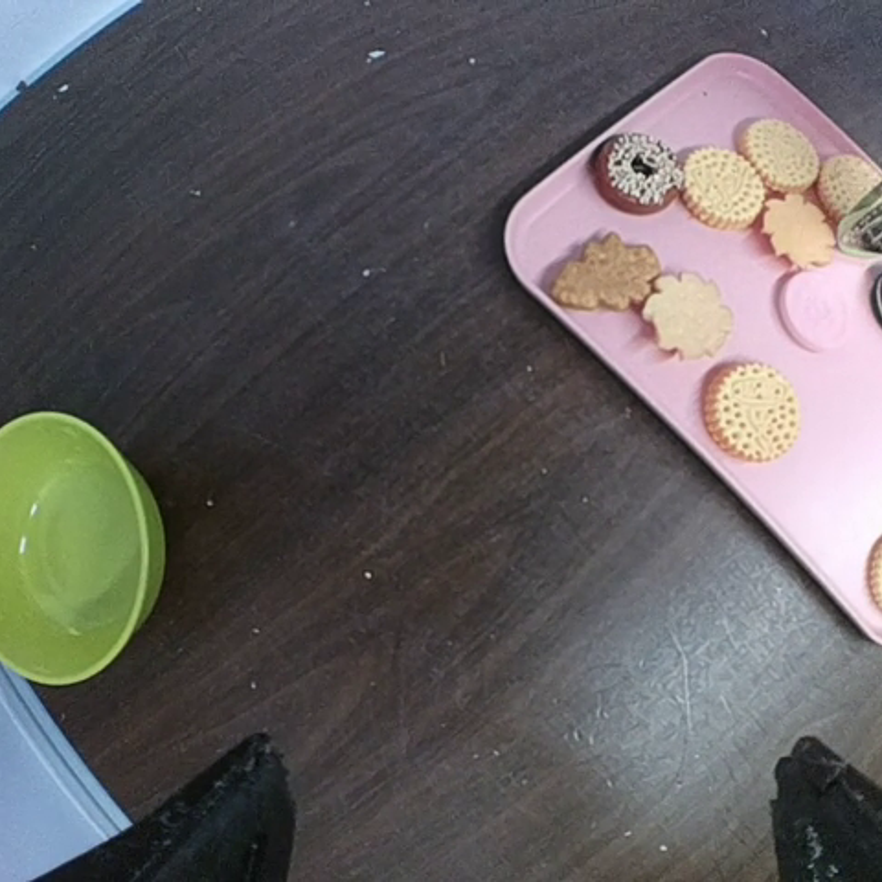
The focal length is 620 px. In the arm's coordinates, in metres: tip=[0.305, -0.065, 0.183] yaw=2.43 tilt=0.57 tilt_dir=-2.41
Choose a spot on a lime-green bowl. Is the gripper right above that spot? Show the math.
Lime-green bowl: pixel (56, 524)
Where the gripper would land: (499, 635)
Gap right in the image ≈ -0.216 m
Gap up in the image ≈ 0.041 m
Image right, in the arm's axes = (cos(yaw), sin(yaw)) = (cos(2.43), sin(2.43)) = (-0.757, 0.653)
Image up, in the arm's axes = (-sin(yaw), cos(yaw)) = (-0.653, -0.757)
Move = gap right * image right + gap up * image up = -0.216 * (-0.757, 0.653) + 0.041 * (-0.653, -0.757) = (0.137, -0.172) m
Target = tip + move = (0.305, -0.065) + (0.137, -0.172) = (0.442, -0.237) m
Distance to move = sqrt(0.137^2 + (-0.172)^2) = 0.220 m
Lined up (within 0.02 m)? 0.220 >= 0.02, so no
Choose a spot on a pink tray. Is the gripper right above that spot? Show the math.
Pink tray: pixel (871, 467)
Where the gripper would land: (499, 635)
Gap right in the image ≈ 0.194 m
Gap up in the image ≈ 0.079 m
Image right, in the arm's axes = (cos(yaw), sin(yaw)) = (cos(2.43), sin(2.43)) = (-0.757, 0.653)
Image up, in the arm's axes = (-sin(yaw), cos(yaw)) = (-0.653, -0.757)
Move = gap right * image right + gap up * image up = 0.194 * (-0.757, 0.653) + 0.079 * (-0.653, -0.757) = (-0.198, 0.067) m
Target = tip + move = (0.305, -0.065) + (-0.198, 0.067) = (0.107, 0.002) m
Distance to move = sqrt((-0.198)^2 + 0.067^2) = 0.209 m
Lined up (within 0.02 m)? 0.209 >= 0.02, so no
